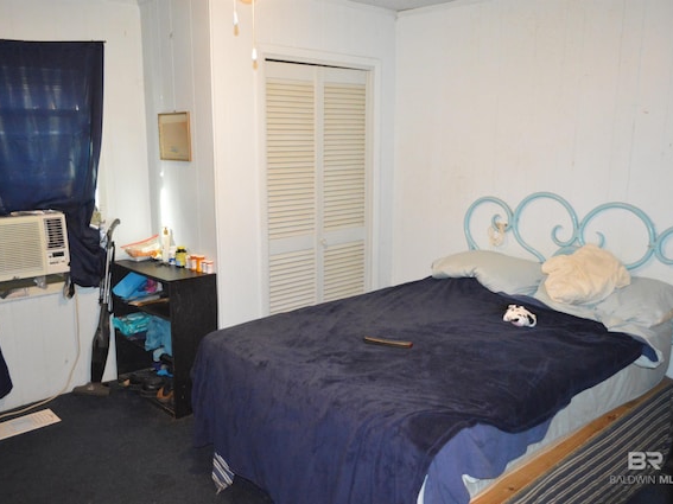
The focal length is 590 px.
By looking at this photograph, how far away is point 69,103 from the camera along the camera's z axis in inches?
140

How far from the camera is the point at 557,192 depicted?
3.53 metres

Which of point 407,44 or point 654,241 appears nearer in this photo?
point 654,241

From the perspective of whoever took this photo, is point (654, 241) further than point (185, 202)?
No

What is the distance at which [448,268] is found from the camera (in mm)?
3716

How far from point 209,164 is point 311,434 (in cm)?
186

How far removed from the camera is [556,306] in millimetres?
3100

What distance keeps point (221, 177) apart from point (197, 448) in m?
1.53

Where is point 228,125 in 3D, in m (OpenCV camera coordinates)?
(-0.64, -0.75, 3.44)

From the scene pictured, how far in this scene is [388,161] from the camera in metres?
4.40

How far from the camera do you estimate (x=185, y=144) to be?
359 centimetres

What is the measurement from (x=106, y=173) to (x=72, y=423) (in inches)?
61.9

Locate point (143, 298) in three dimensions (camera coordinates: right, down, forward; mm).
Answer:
(-1225, 293, 3700)

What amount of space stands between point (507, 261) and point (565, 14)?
57.0 inches

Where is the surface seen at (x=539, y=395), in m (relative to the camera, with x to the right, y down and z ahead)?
(0.78, 0.56, 2.28)

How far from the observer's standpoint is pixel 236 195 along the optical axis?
354cm

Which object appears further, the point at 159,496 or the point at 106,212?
the point at 106,212

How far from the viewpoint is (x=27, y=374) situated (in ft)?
11.9

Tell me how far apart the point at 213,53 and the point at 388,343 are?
1.91 meters

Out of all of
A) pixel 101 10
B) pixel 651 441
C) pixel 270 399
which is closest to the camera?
pixel 270 399

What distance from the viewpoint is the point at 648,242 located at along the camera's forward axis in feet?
10.4

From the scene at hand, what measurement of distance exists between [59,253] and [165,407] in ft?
3.74

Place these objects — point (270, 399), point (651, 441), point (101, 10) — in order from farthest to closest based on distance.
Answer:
point (101, 10) → point (651, 441) → point (270, 399)
